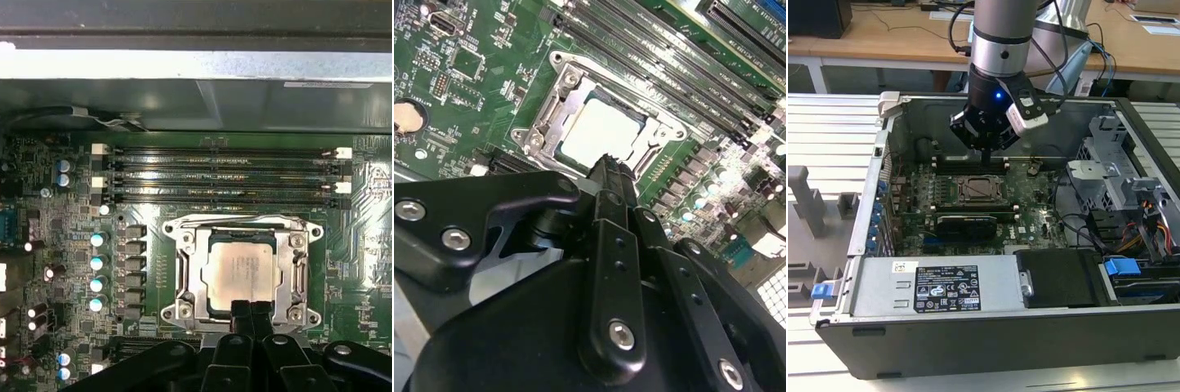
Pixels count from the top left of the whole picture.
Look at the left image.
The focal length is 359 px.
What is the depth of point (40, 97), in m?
0.159
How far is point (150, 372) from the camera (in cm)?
9.8
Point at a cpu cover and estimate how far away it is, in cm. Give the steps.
Position in the image: (243, 226)
Edge pixels: (175, 273), (307, 275)
Apparent size = sqrt((307 - 175)**2 + (275 - 273)**2) = 132 px
Actual size ~ 8.2 cm
Depth = focal length * actual size / apparent size = 359 * 8.2 / 132 = 22.3 cm
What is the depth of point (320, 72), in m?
0.081
